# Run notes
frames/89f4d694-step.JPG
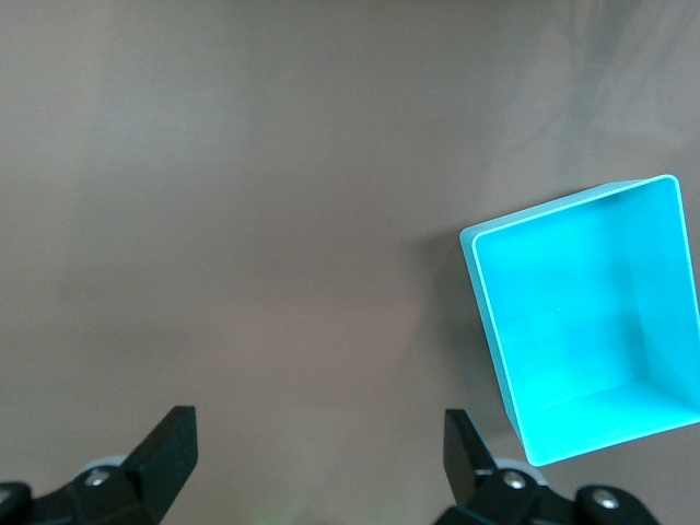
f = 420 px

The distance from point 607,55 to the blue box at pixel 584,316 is 35.0 cm.
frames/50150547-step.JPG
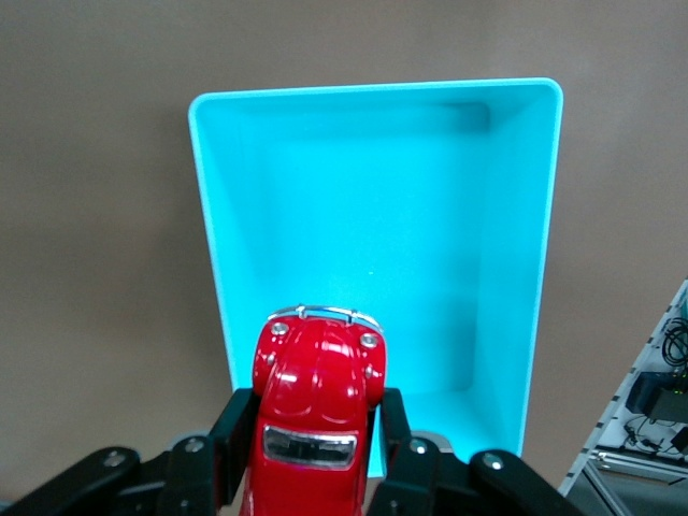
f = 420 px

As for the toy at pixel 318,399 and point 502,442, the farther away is point 502,442.
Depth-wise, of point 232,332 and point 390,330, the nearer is point 232,332.
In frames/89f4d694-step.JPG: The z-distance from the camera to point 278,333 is 61.1 cm.
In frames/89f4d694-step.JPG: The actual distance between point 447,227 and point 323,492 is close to 45.6 cm.
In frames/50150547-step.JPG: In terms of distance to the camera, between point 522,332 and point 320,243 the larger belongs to point 320,243.
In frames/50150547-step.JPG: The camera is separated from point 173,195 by 37.8 cm.
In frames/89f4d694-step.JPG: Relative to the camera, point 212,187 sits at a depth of 56.9 cm.
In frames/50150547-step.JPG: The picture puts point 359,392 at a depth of 13.3 cm.
